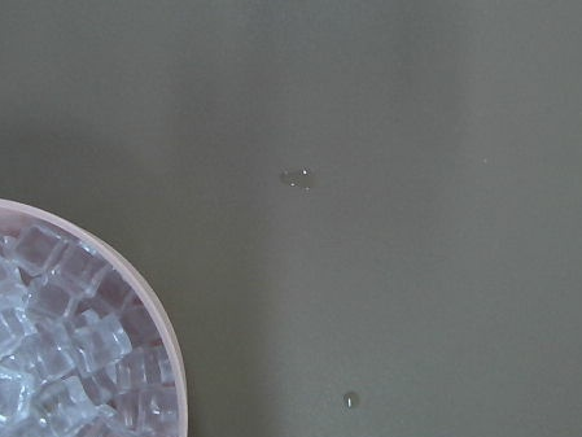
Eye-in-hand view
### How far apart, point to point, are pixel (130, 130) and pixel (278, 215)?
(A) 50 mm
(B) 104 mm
B

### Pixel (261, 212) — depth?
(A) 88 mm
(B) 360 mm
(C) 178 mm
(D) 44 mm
B

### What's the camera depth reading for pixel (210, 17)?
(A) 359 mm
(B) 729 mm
A

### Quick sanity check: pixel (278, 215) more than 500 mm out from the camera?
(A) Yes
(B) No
B

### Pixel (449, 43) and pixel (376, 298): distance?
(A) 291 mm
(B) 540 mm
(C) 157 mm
C

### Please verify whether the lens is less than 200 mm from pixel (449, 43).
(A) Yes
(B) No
B

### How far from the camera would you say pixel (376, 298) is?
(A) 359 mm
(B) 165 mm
A

